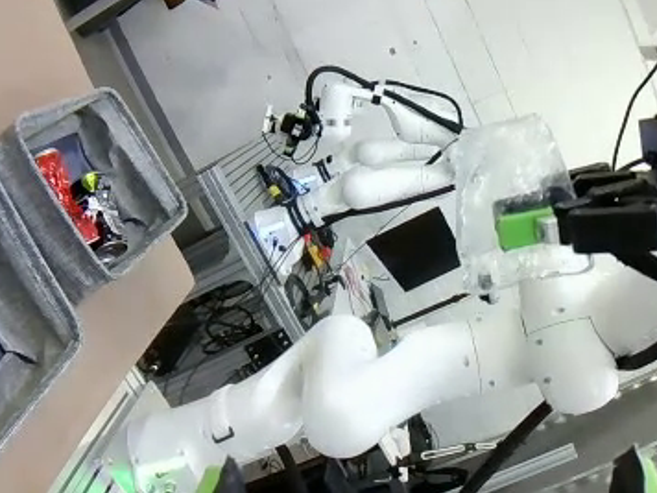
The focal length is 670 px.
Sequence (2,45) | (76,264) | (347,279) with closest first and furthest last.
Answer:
(76,264)
(2,45)
(347,279)

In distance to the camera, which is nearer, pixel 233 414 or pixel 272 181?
pixel 233 414

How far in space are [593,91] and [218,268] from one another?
7.780ft

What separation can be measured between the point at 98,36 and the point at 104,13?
0.348 m

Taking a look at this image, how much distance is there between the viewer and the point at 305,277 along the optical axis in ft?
7.732

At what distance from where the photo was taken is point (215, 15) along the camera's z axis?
11.337ft

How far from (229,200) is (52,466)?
58.61 inches

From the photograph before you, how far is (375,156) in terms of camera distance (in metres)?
2.412

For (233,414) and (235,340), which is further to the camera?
(235,340)

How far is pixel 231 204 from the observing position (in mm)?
2037

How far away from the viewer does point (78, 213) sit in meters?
0.780

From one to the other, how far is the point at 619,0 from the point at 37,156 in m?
3.329

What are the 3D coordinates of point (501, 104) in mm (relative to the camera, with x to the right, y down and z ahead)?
(911, -773, 3466)

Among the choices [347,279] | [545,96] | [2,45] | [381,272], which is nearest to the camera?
[2,45]

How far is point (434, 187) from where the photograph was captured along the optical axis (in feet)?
7.081

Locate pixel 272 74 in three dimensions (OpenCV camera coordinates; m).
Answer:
(-0.310, -0.923, 3.528)

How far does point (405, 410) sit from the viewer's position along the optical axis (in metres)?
0.851

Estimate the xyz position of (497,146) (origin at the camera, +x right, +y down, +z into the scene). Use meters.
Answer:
(0.111, -0.068, 0.435)

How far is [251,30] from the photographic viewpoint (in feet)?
11.357

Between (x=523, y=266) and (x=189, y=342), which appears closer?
(x=523, y=266)

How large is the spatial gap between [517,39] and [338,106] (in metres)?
1.834

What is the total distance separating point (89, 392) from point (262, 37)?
9.927 feet

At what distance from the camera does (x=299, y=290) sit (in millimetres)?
2246
